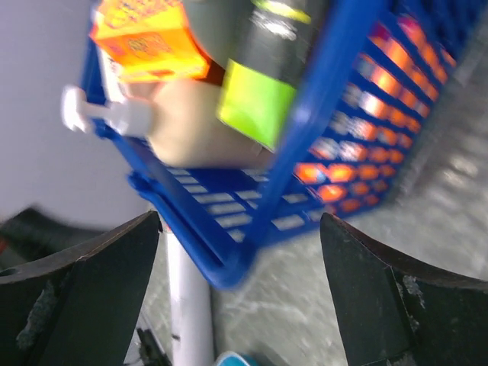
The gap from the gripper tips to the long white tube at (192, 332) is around 37.7 cm.
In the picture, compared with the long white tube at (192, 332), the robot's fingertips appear higher.
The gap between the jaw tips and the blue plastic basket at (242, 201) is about 10.9 cm.
